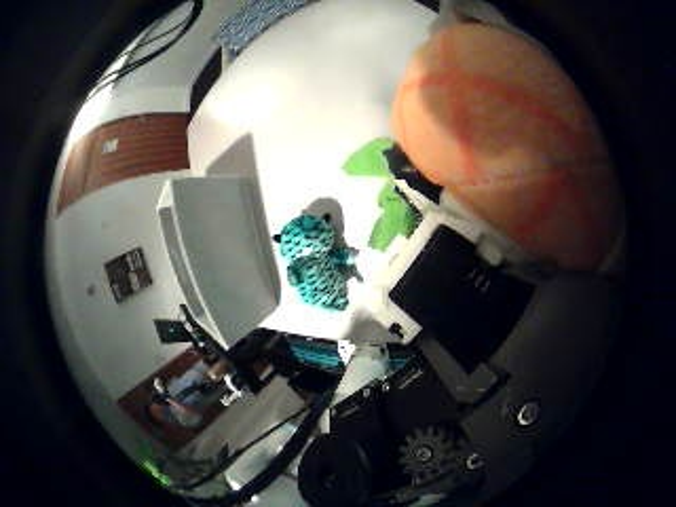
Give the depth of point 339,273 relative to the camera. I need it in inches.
9.1 inches
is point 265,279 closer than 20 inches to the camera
yep
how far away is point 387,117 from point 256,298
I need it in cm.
40.0 centimetres
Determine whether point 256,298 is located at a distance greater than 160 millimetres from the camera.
yep
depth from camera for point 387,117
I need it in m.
0.163 metres
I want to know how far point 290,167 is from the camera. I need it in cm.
24.8 centimetres
